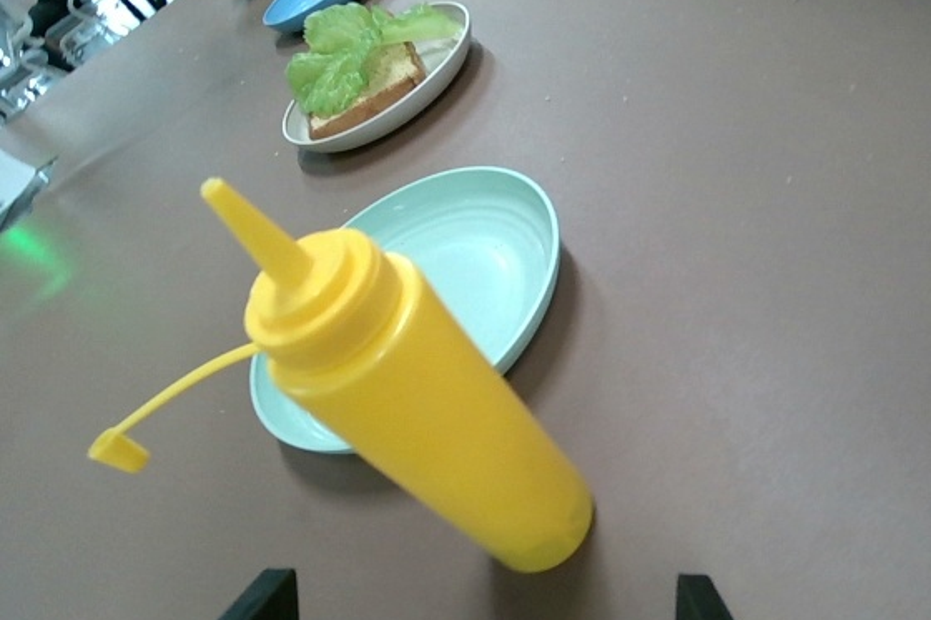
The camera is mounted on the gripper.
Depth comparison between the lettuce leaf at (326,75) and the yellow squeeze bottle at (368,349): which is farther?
the lettuce leaf
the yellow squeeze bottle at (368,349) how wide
approximately 4.3 cm
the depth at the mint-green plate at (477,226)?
approximately 39.2 cm
